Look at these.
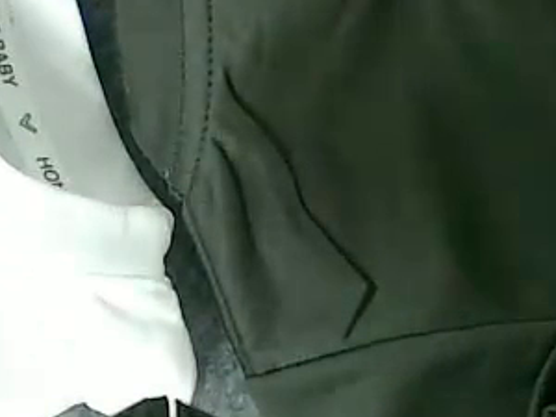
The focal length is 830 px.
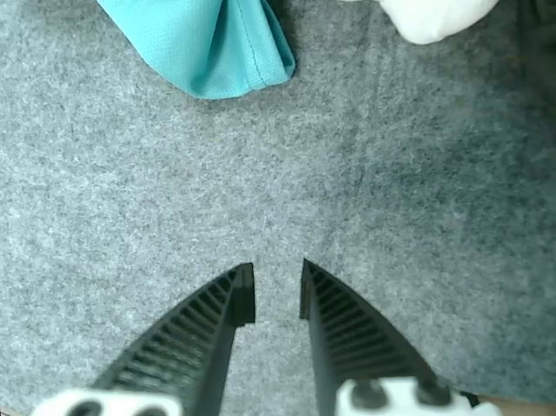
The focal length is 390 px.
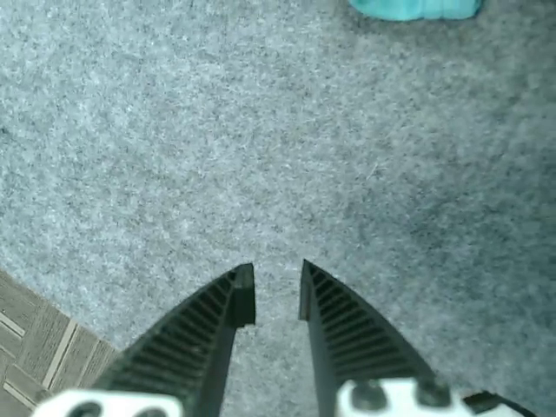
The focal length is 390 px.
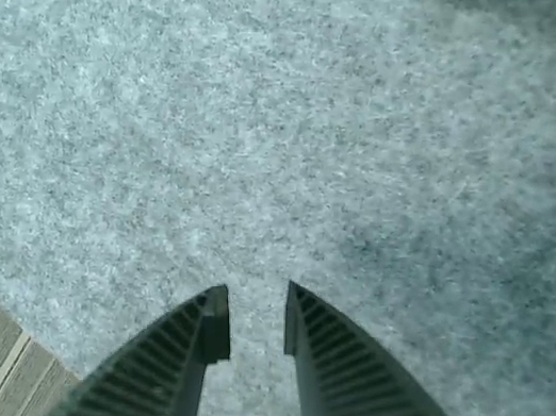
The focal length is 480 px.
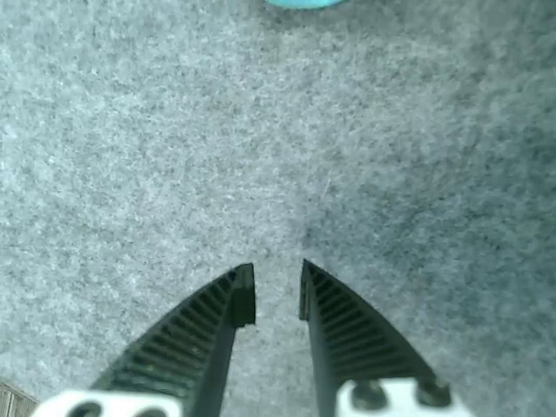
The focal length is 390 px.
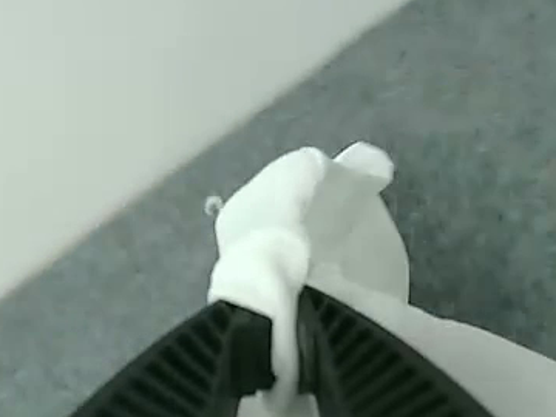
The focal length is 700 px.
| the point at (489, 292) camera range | 36.2 cm |
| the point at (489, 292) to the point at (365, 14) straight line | 23.4 cm |
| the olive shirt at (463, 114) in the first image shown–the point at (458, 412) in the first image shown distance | 7.5 cm |
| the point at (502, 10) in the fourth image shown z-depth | 14.7 cm |
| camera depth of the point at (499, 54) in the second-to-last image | 11.6 cm |
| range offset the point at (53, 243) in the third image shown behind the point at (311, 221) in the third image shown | 4.1 cm |
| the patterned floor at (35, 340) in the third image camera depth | 111.7 cm |
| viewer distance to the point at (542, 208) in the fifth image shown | 11.9 cm |
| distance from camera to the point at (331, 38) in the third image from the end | 16.2 cm |
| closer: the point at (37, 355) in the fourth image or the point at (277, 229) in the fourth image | the point at (277, 229) in the fourth image |
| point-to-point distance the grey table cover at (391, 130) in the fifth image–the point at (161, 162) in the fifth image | 8.7 cm |
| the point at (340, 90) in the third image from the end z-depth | 16.2 cm |
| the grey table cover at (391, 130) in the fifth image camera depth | 12.8 cm |
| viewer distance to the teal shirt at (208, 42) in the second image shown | 16.2 cm |
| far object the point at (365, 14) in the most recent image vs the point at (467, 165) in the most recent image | the point at (365, 14) in the most recent image |
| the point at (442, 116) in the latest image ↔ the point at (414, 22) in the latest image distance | 8.9 cm |
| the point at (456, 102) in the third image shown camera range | 15.2 cm |
